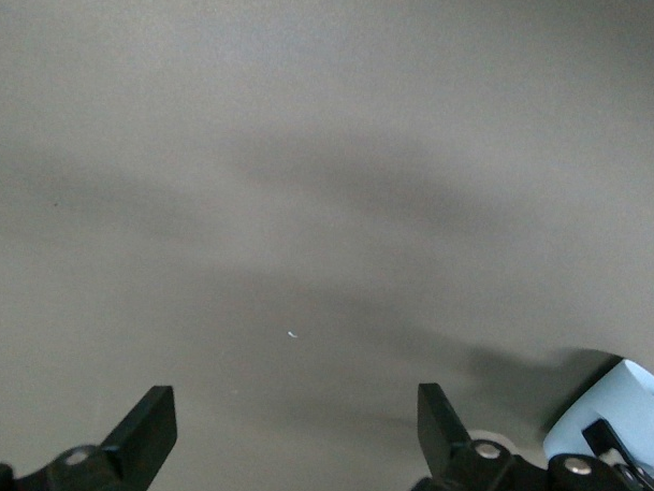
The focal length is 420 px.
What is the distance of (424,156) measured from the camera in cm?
28.1

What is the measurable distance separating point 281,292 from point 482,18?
224 millimetres

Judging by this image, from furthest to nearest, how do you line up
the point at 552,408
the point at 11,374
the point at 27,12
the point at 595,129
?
the point at 552,408
the point at 11,374
the point at 595,129
the point at 27,12

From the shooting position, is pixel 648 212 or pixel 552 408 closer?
pixel 648 212

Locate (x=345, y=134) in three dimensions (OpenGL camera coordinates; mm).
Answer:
(12, 72, -273)

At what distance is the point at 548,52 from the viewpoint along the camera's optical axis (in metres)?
0.257

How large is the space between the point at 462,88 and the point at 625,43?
0.101 m

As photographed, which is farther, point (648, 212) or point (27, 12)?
point (648, 212)

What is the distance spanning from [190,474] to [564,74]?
1.490 feet

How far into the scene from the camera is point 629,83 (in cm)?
26.7

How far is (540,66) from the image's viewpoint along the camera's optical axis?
261 millimetres

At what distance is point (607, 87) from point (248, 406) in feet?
1.185

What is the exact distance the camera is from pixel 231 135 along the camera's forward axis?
27.1 centimetres

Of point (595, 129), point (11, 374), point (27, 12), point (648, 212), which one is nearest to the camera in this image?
point (27, 12)

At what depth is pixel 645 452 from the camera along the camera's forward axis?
1.045 ft

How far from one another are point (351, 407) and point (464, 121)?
0.255 meters

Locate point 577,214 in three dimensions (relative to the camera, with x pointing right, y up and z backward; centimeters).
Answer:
(18.2, 2.3, -30.2)

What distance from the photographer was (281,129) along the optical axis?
0.270 meters

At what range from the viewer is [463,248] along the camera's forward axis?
1.015 ft

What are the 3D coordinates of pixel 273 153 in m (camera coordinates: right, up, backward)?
(-0.036, 0.061, -0.276)

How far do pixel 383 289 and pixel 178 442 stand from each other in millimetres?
241

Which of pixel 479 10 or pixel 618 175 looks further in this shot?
pixel 618 175

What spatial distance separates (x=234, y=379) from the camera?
352mm
